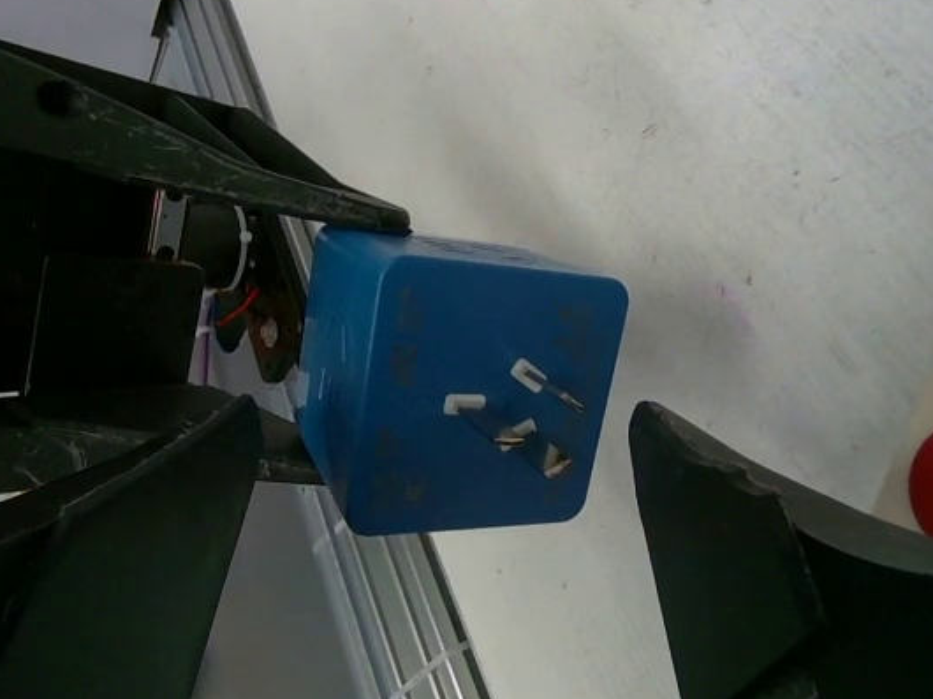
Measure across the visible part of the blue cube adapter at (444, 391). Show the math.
Real size ≈ 7.6 cm
Edges: (300, 374), (604, 410)
Apparent size = sqrt((604 - 300)^2 + (410 - 374)^2) = 306 px
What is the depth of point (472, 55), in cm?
32.0
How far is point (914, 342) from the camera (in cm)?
18.2
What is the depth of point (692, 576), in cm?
10.9
